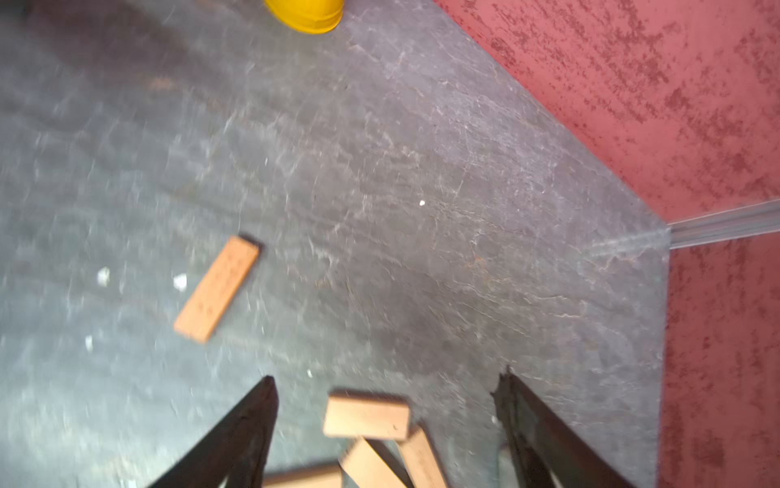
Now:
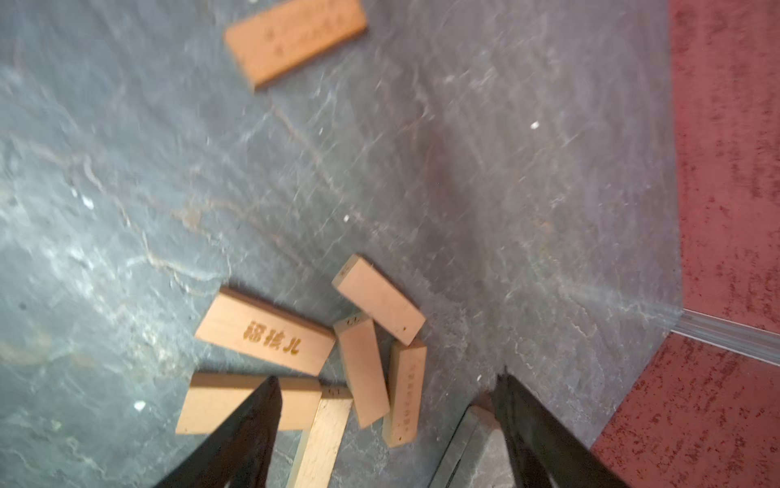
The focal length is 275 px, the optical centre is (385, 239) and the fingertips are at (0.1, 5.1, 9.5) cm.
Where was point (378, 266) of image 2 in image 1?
[351, 390]
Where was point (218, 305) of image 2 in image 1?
out of view
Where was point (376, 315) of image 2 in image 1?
[365, 433]
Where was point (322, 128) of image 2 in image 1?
[262, 326]
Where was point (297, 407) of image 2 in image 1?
out of view
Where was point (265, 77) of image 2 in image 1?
[209, 329]
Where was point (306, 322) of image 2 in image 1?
[314, 471]
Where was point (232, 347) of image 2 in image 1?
out of view
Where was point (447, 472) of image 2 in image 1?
out of view
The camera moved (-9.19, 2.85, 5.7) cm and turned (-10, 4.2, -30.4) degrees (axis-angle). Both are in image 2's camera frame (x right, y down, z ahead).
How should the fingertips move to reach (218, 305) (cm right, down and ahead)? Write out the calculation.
Match in image 1: out of view, so can't triangulate
Depth ≈ 14.5 cm
Right of the camera ≈ -8.9 cm
Down from the camera ≈ 3.3 cm
Offset = (right, down, depth) - fingertips = (-8.9, 3.3, 14.5) - (0.1, 5.1, 9.5) = (-9.0, -1.8, 5.0) cm
Between the fingers? no
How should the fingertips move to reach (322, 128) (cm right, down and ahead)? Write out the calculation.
Match in image 1: (262, 326)
Lens distortion: small
With the camera's turn undone = (262, 326) rotated by (10, -4.2, 30.4) degrees = (225, 200)
Parallax in x = 225 - 322 = -97 px
Pixels from centre = 225 - 385 = -160 px
Depth = (focal length × move right - pixels from centre × move ahead) / parallax = (275 × (-9.19) - (-160) × 5.7) / (-97) = (-2527.25 - (-912)) / (-97) = -1615.25 / (-97) = 16.7 cm
Right of the camera ≈ -3.9 cm
Down from the camera ≈ -6.3 cm
Offset = (right, down, depth) - fingertips = (-3.9, -6.3, 16.7) - (0.1, 5.1, 9.5) = (-4.0, -11.4, 7.2) cm
Between the fingers? no
